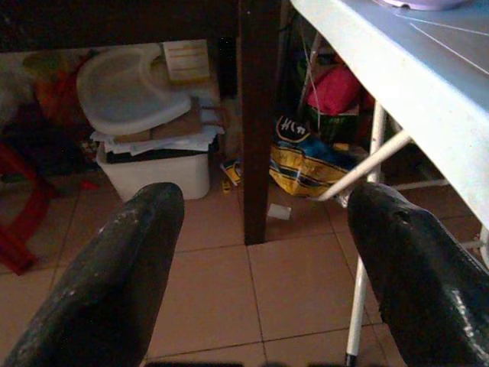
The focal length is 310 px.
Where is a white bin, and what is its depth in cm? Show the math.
Location: (187, 172)
Edges: (105, 172), (208, 180)
Span in the image = √((208 - 105)² + (180 - 172)²) = 103 px
Physical span ≈ 30.2 cm
Depth = focal length · physical span / span in the image = 310 · 30.2 / 103 = 90.9 cm
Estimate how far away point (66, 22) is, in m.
0.427
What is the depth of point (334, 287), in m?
0.829
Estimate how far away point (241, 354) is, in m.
0.735
